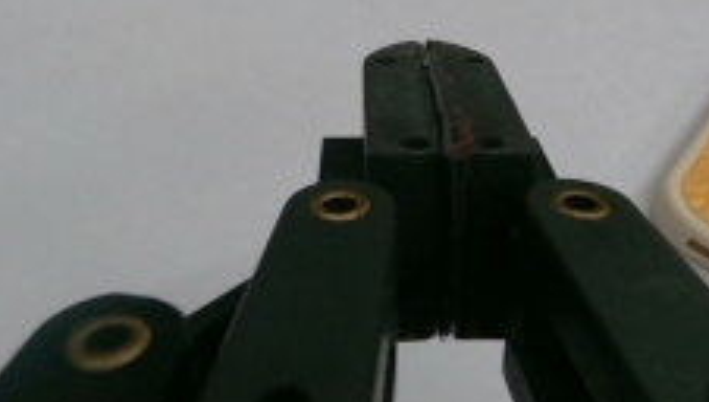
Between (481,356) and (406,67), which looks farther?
(481,356)

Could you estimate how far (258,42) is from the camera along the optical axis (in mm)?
224

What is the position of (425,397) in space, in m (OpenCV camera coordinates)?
(0.016, 0.043, 0.152)

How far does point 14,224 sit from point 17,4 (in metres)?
0.09

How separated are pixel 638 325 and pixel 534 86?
0.18 meters

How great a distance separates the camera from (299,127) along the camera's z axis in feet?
0.66

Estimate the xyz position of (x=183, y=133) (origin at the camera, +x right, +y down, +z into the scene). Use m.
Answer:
(-0.048, -0.019, 0.193)

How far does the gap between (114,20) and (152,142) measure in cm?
5.8

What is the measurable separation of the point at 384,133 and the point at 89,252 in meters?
0.11

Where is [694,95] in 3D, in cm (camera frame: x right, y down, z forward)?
(12.1, -3.7, 23.3)

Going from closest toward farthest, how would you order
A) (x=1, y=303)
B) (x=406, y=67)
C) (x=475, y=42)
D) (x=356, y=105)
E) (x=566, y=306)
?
(x=566, y=306) → (x=406, y=67) → (x=1, y=303) → (x=356, y=105) → (x=475, y=42)

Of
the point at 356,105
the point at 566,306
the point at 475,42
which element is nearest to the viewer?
the point at 566,306

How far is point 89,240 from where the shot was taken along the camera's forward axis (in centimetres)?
16.8

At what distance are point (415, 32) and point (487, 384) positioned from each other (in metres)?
0.13

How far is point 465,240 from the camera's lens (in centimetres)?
8.4

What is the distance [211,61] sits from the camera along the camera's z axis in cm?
21.5

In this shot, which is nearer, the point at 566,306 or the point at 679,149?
the point at 566,306

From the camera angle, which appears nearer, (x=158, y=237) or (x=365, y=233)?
(x=365, y=233)

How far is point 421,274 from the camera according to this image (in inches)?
3.40

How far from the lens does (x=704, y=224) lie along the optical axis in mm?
179

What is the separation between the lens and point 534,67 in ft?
0.76

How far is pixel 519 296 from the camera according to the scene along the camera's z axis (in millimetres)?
82

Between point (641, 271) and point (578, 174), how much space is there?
0.466ft
